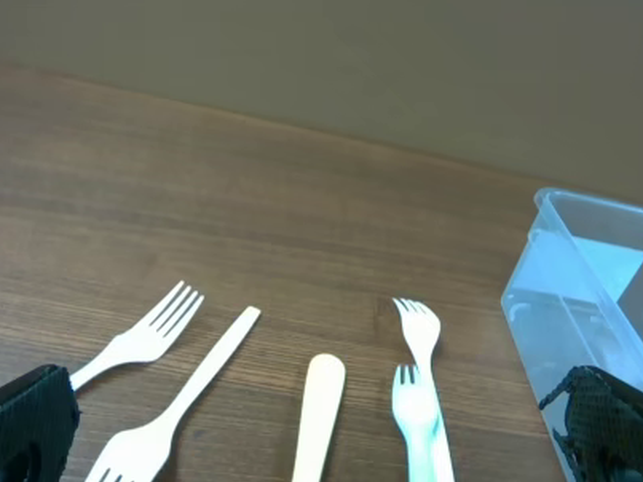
<question>Whether the container at column 635, row 302 is to the gripper's right.
A) Yes
B) No</question>
<answer>A) Yes</answer>
<question>How far is the long white handle at column 224, row 348 from the end of the gripper fingers?
A) 9 inches
B) 19 inches</question>
<answer>A) 9 inches</answer>
<question>What distance along the pointing axis separates the jaws from the container at column 635, row 302?
A) 6 inches
B) 11 inches</question>
<answer>B) 11 inches</answer>
